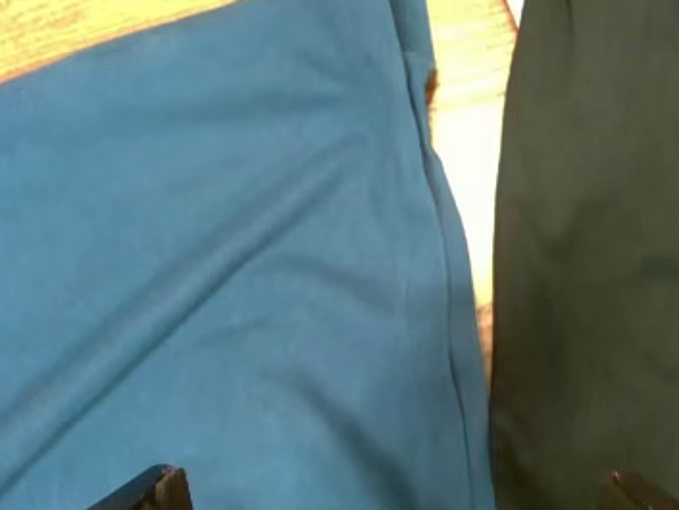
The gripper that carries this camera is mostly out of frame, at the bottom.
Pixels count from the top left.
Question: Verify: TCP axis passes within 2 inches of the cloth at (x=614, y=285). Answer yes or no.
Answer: No

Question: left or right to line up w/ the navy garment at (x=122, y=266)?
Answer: left

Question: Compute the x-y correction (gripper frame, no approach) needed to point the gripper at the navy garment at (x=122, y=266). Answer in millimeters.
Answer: 124 left; 46 down

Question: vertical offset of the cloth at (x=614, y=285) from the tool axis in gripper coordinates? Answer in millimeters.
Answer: 38 down

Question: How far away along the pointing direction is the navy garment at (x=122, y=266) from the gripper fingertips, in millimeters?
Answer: 190

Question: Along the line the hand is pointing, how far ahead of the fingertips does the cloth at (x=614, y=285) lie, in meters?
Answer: 0.156

